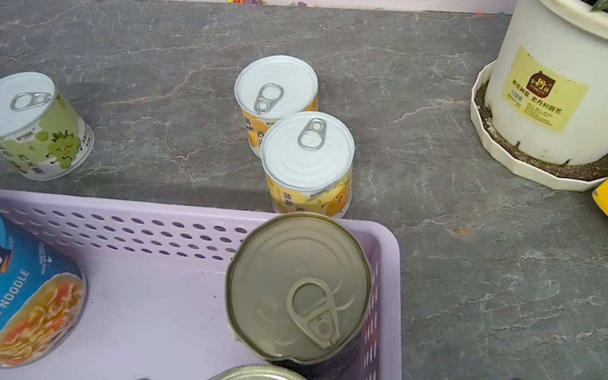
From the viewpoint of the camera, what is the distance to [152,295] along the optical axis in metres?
0.29

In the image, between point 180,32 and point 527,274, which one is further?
point 180,32

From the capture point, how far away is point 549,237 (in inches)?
11.48

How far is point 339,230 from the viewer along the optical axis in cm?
19.0

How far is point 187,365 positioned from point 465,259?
231 millimetres

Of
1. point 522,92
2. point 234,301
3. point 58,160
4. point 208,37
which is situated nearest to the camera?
point 234,301

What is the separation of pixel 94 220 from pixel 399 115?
29.3 centimetres

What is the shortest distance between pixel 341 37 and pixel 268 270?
35.1 centimetres

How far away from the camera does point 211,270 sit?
0.980ft

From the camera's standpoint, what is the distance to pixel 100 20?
0.50 m

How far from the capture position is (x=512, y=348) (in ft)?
0.82

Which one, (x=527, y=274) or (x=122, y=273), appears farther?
(x=122, y=273)

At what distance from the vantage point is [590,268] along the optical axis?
27.5cm

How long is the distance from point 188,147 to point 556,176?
1.172 feet

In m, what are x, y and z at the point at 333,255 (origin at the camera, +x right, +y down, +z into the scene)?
(0.016, 0.032, 0.184)

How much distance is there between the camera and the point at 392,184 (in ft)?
1.09

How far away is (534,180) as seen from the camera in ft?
1.04

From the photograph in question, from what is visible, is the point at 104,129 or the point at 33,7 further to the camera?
the point at 33,7

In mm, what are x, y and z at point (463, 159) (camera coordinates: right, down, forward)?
(157, -27, 340)

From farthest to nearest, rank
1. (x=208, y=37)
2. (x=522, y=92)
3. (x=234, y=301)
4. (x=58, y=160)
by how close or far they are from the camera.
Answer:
(x=208, y=37) → (x=58, y=160) → (x=522, y=92) → (x=234, y=301)

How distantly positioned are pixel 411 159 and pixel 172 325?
0.825 feet

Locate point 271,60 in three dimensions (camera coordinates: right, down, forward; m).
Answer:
(-0.029, -0.114, 0.342)

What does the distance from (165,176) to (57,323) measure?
14.4 cm
